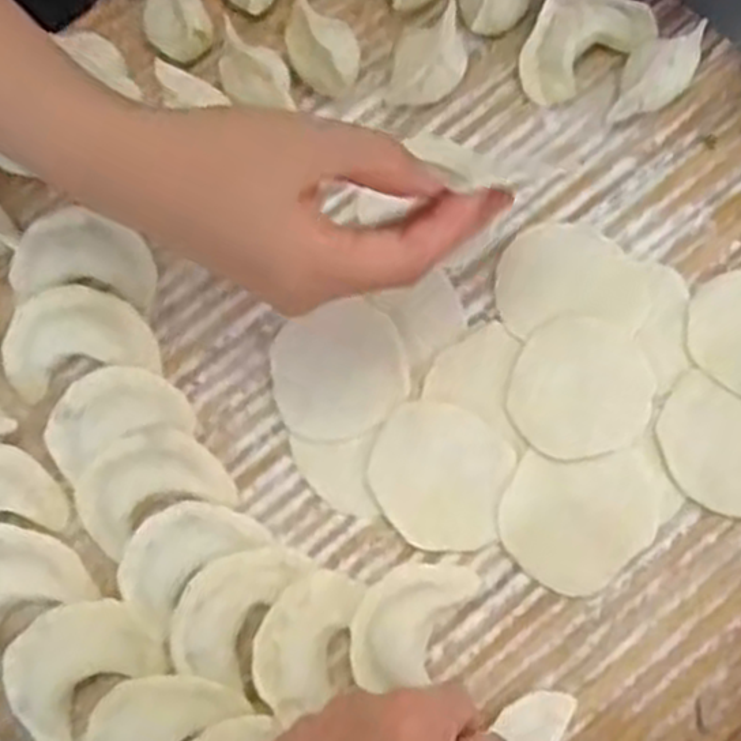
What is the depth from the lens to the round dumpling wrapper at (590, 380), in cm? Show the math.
Opposite edges: (506, 391), (656, 391)
Real size across the line of sight ≈ 6.4 cm
Apparent size = 656 - 506 = 150 px
Focal length ≈ 1070 px
Distance = focal length × real size / apparent size = 1070 × 6.4 / 150 = 45.7 cm
